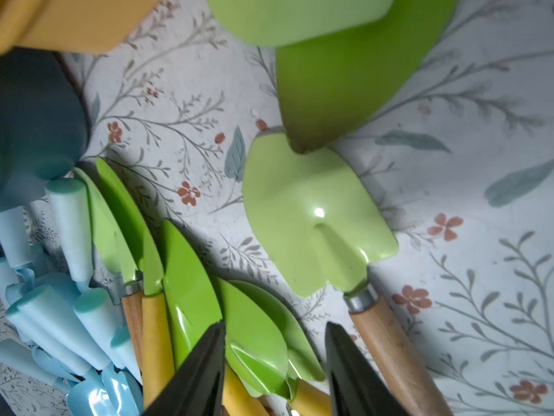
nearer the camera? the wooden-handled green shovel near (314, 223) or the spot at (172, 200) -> wooden-handled green shovel near (314, 223)
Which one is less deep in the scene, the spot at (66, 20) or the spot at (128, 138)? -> spot at (66, 20)
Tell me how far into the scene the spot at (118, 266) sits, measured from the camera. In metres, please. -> 0.229
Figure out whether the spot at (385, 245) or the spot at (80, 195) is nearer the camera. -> spot at (385, 245)
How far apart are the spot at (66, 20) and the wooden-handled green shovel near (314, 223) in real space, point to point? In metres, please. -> 0.159
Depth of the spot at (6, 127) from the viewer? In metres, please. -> 0.138
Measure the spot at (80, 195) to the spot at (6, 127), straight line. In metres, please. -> 0.068
